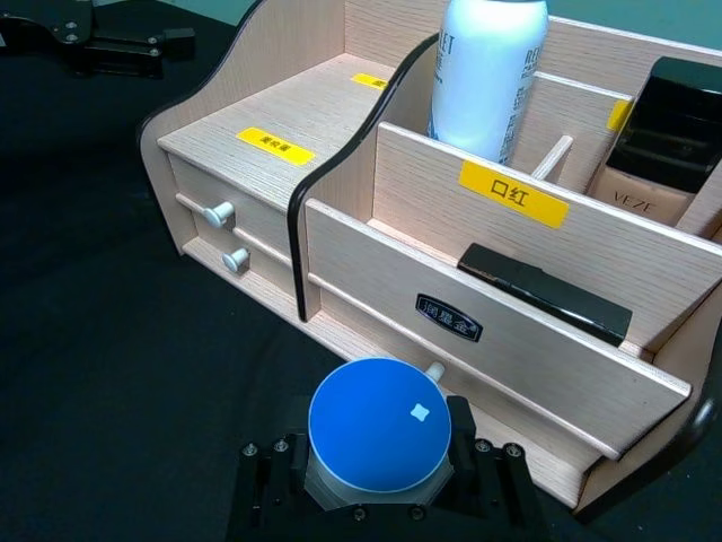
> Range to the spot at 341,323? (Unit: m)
around 0.255 meters
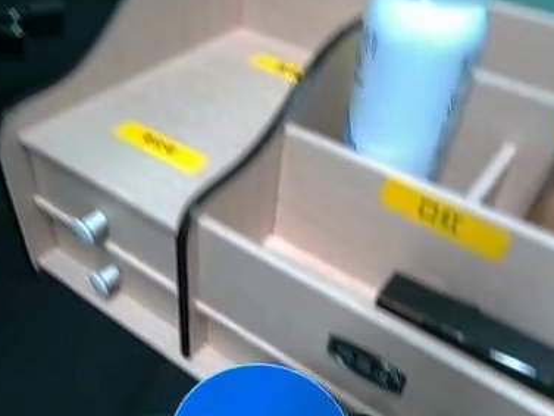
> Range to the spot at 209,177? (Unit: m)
around 0.251 meters
